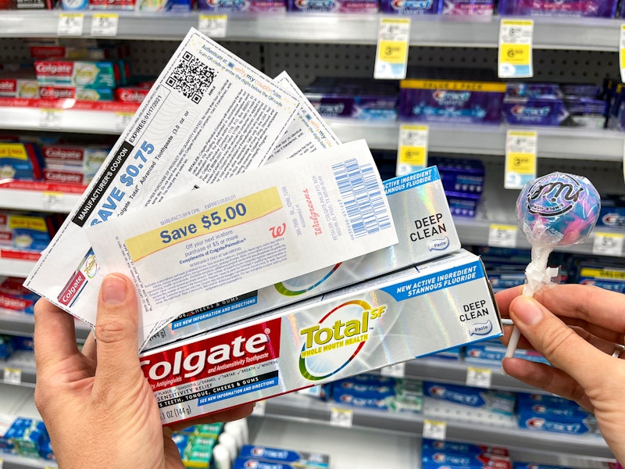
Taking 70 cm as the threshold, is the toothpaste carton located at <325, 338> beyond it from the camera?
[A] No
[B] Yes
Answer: A
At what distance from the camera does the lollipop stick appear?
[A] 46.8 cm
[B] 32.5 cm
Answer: B
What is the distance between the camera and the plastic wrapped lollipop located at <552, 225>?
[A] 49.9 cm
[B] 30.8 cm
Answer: B
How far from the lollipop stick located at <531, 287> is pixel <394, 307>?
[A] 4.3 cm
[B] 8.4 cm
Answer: B
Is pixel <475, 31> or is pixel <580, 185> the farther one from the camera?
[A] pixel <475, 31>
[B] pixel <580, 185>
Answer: A
